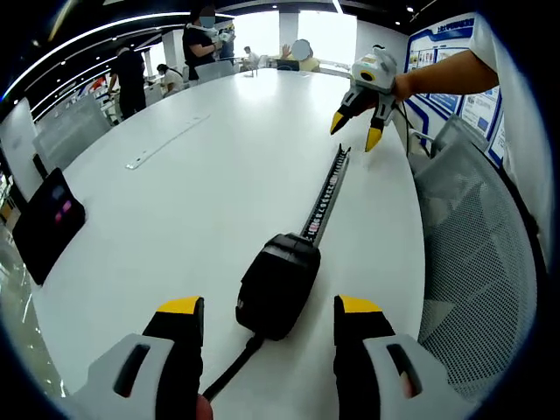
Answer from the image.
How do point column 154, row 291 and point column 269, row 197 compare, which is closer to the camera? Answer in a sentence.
I'd say point column 154, row 291.
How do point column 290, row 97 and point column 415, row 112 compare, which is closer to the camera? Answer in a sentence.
I'd say point column 290, row 97.
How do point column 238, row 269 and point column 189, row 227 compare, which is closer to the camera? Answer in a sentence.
I'd say point column 238, row 269.
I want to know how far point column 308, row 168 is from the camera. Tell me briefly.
0.320 m from the camera.
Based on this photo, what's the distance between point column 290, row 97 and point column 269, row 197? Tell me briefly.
About 0.578 m, straight-line.
